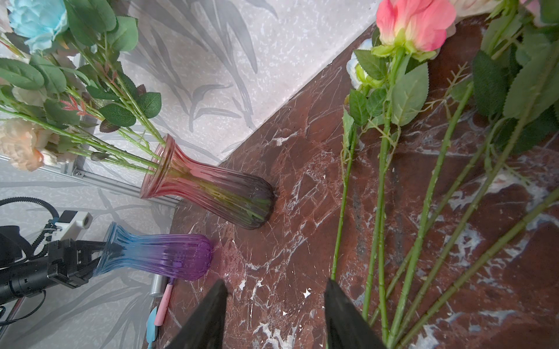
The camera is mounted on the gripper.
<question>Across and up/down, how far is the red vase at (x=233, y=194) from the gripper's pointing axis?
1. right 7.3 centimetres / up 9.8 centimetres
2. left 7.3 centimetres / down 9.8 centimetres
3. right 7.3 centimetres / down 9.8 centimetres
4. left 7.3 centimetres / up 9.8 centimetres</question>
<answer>2</answer>
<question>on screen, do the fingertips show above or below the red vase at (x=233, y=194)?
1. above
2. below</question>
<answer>2</answer>
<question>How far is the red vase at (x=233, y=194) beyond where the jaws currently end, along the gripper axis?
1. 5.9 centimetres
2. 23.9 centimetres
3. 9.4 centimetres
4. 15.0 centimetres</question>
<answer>2</answer>
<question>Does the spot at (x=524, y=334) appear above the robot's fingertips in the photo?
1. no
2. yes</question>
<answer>1</answer>
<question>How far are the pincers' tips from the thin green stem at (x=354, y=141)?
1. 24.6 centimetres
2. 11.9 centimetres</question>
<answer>1</answer>
